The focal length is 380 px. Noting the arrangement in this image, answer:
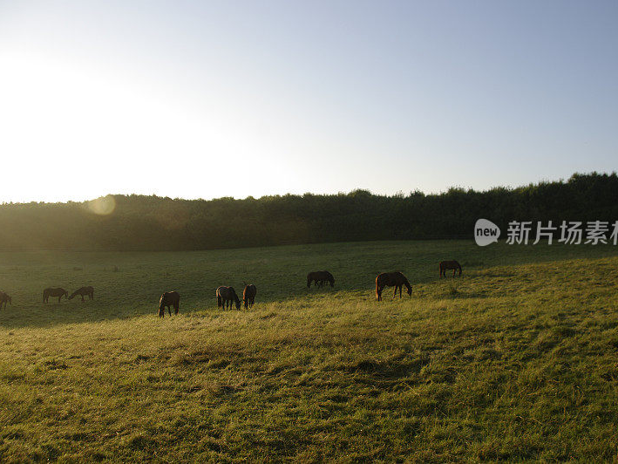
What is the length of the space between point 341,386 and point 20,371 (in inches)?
350

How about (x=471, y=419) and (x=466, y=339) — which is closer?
(x=471, y=419)

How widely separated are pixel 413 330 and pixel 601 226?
53.1 metres

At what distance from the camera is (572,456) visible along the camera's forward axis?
642cm

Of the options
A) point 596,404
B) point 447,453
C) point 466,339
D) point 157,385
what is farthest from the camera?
point 466,339

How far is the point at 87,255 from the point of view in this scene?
57531 mm

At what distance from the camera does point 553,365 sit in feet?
31.5

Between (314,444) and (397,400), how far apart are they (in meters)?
2.34

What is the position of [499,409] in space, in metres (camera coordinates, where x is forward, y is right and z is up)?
(7.98, 4.04, -3.77)

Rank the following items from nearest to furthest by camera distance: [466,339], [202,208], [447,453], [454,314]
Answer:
[447,453] < [466,339] < [454,314] < [202,208]

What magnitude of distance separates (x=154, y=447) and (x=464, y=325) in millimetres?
10333

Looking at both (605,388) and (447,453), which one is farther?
(605,388)

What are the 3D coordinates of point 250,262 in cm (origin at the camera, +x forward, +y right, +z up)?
(4379, -667, -356)

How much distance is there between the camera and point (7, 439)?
23.8ft

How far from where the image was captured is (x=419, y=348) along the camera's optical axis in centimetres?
1134

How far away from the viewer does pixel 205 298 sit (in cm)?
2710

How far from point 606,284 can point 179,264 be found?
40.2m

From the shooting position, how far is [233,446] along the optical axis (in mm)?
6992

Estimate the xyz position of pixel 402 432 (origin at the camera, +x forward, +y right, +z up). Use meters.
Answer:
(7.31, 1.81, -3.87)

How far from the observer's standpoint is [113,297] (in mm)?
28538

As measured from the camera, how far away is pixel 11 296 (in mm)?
28598

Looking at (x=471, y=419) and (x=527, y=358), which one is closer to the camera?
(x=471, y=419)

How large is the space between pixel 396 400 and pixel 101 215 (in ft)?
231
